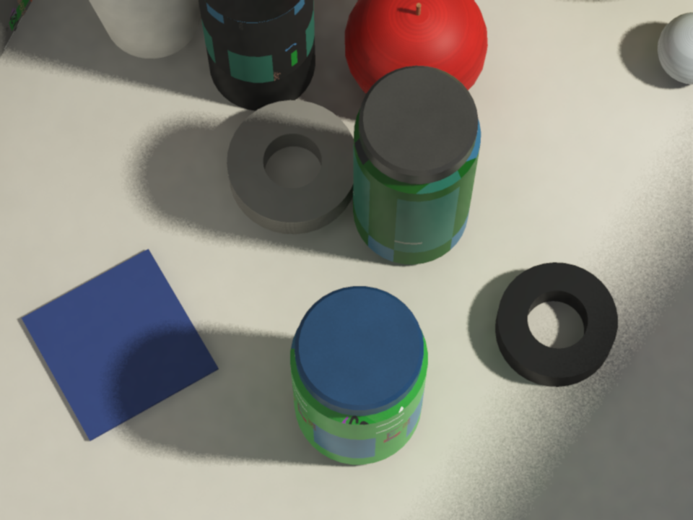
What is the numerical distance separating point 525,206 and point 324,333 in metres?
0.189

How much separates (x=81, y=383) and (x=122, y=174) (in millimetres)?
122

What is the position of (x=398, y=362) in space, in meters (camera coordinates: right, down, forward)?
(0.025, 0.049, 0.957)

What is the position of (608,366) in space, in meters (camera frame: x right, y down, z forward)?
(0.140, 0.057, 1.073)

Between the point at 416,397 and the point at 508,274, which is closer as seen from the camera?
the point at 416,397

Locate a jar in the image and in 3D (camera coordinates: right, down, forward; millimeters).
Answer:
(358, 375), at (6, 55, 955)

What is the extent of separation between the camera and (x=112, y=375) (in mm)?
1068

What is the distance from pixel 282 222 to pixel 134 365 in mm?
110

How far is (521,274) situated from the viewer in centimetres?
106.9

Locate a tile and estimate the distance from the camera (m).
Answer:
(119, 344), 1.073 m

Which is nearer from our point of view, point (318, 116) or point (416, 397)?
point (416, 397)

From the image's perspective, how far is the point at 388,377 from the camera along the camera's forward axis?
3.131 feet

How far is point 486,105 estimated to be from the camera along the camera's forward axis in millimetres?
1121

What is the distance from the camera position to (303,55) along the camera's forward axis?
1.079 metres

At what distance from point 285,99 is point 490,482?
24.1cm

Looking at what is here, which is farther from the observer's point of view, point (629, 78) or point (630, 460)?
point (629, 78)

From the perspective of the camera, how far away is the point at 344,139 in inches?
43.07

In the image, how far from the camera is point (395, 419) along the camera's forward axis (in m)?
0.977

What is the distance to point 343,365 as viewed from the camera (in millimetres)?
956
